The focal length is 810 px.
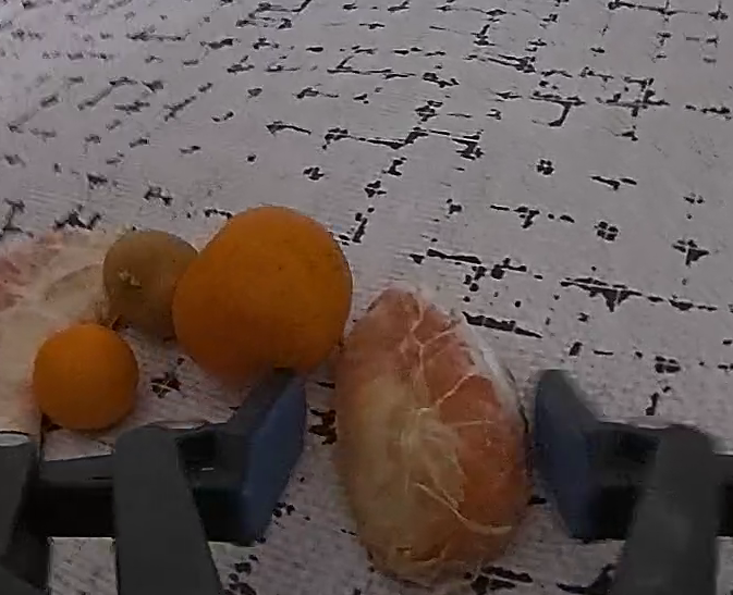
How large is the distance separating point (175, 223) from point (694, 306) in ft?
0.473

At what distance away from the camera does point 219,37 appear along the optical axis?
0.329 m

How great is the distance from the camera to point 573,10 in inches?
11.99

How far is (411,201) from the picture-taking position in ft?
0.746

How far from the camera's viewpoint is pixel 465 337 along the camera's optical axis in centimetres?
16.0

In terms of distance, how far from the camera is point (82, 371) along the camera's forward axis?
173 mm

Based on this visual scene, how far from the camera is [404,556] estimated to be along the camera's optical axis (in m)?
0.139

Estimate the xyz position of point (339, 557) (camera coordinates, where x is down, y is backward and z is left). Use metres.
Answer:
(0.051, -0.153, 0.006)

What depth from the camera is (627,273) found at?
0.196 metres

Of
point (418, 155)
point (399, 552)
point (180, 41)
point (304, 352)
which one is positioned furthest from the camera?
point (180, 41)

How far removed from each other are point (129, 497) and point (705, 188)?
0.609 ft

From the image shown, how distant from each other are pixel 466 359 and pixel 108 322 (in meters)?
0.097

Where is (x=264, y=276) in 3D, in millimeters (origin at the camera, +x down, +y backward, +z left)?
(-4, -164, 21)

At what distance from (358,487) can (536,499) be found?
0.035 m

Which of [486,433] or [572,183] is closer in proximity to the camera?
[486,433]

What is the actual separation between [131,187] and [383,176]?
3.16 inches

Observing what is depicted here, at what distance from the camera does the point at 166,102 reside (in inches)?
11.30

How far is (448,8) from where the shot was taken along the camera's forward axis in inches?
12.57

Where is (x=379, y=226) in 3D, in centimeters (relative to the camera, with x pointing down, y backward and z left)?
(-1.9, -22.1, -0.4)

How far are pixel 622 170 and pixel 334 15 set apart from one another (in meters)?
0.159

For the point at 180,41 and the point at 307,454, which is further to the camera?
the point at 180,41

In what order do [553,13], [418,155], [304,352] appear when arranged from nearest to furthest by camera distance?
1. [304,352]
2. [418,155]
3. [553,13]
